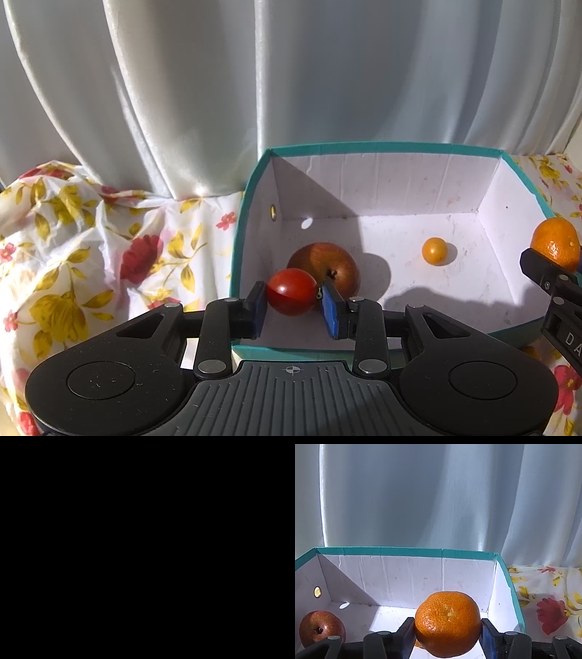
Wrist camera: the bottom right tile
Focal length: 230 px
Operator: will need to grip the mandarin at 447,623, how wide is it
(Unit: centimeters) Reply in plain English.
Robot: The width of the mandarin at 447,623 is 3.8 centimeters.
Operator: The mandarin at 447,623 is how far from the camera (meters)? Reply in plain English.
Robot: In this image, the depth of the mandarin at 447,623 is roughly 0.120 meters.
